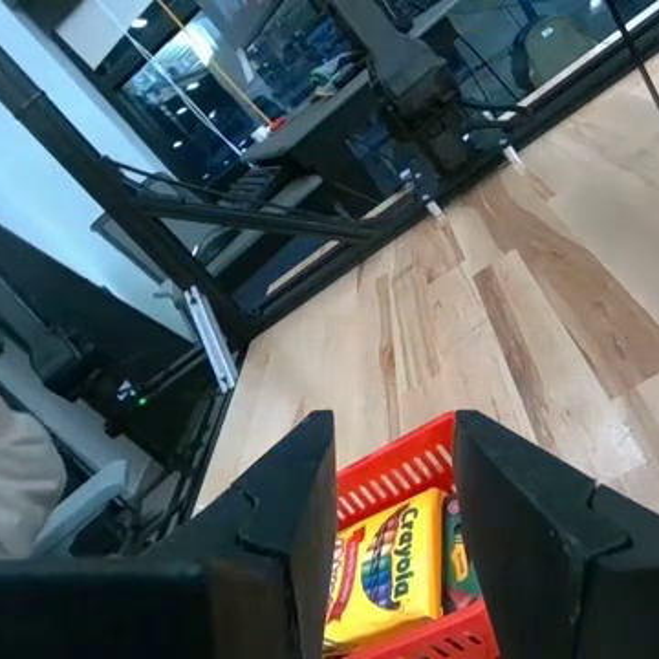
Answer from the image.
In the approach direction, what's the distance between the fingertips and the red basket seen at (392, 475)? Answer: 17.0 centimeters
